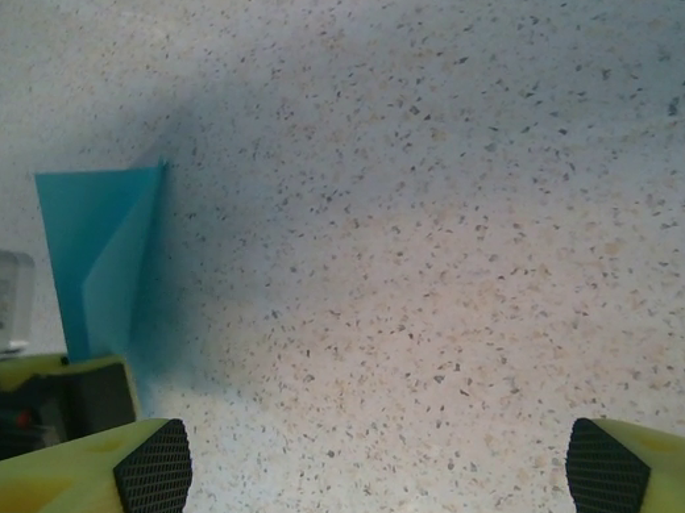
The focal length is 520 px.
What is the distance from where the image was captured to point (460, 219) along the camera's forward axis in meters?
0.205

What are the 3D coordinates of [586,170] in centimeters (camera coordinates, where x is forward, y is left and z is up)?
(17.6, -8.6, 3.0)

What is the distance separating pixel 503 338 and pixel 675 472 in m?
0.129

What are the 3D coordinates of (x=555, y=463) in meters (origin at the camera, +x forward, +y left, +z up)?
(0.179, -0.076, -0.074)

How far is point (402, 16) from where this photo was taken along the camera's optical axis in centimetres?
22.6

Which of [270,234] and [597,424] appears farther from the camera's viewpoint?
[270,234]

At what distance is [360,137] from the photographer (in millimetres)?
238

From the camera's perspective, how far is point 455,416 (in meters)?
0.204

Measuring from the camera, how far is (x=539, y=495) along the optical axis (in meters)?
0.182

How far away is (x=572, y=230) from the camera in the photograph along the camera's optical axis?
0.584 ft

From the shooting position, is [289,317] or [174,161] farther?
[174,161]

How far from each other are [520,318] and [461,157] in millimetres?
68

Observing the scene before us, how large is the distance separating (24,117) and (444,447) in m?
0.472

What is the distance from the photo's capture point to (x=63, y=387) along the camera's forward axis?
23.1 centimetres

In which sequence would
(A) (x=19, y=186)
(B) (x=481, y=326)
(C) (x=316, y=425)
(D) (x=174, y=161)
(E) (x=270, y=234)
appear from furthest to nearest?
(A) (x=19, y=186) > (D) (x=174, y=161) > (E) (x=270, y=234) > (C) (x=316, y=425) > (B) (x=481, y=326)

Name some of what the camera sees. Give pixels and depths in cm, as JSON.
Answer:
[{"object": "paper plane", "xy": [99, 262], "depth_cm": 29.7}]

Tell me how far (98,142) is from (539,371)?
13.80 inches

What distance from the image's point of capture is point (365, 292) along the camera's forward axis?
234 millimetres
